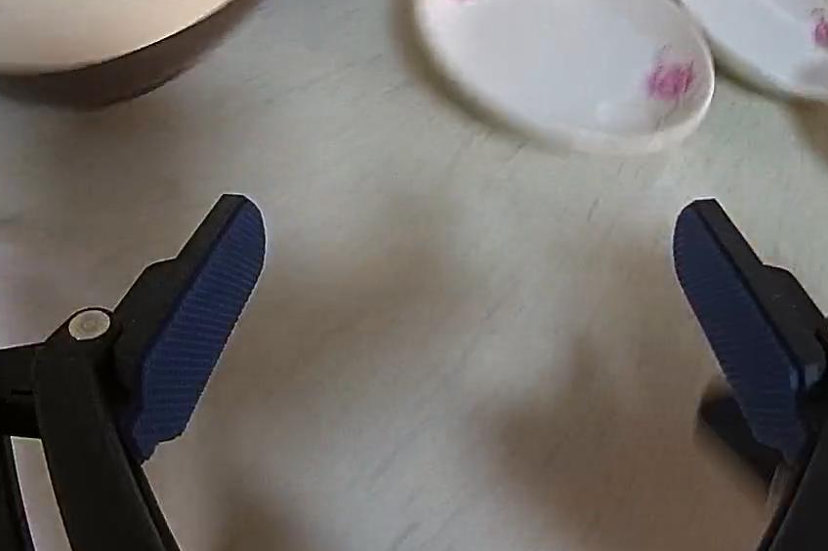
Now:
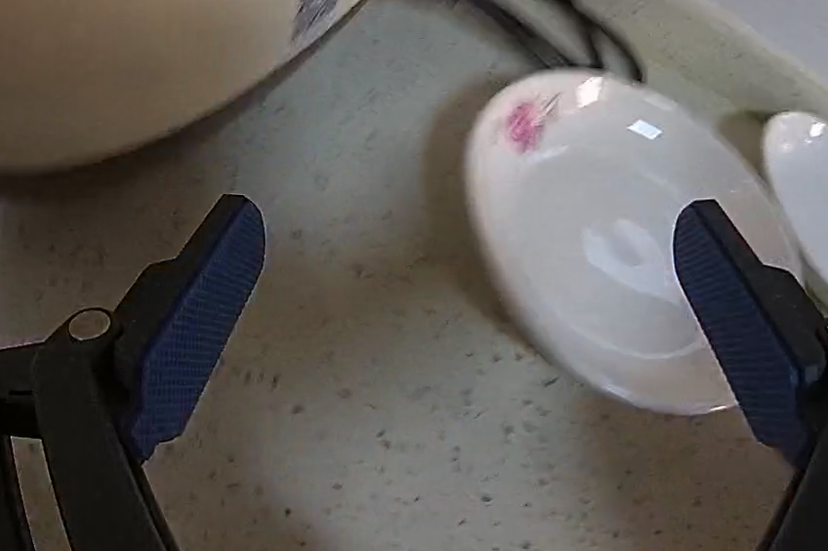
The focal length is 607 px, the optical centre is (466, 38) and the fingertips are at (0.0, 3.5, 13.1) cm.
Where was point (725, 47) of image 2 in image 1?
out of view
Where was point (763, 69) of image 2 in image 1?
out of view
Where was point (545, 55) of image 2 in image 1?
out of view
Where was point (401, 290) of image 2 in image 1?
[387, 103]
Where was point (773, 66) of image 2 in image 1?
out of view
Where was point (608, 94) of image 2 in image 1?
out of view
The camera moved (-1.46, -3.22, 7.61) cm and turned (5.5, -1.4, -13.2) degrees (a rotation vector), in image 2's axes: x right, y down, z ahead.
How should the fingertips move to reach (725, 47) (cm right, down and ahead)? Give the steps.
Same point in image 1: out of view, so can't triangulate
Depth ≈ 31.9 cm
Right of the camera ≈ 14.6 cm
Down from the camera ≈ 0.5 cm
From the fingertips = (right, down, depth) - fingertips = (14.6, 0.5, 31.9) - (0.0, 3.5, 13.1) = (14.6, -3.0, 18.8) cm
Would closing now pinch that exact spot? no
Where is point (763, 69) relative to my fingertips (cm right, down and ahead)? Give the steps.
Same point in image 1: out of view, so can't triangulate
Depth ≈ 31.8 cm
Right of the camera ≈ 17.0 cm
Down from the camera ≈ 1.8 cm
From the fingertips = (right, down, depth) - fingertips = (17.0, 1.8, 31.8) - (0.0, 3.5, 13.1) = (17.0, -1.7, 18.7) cm
Would closing now pinch that exact spot? no
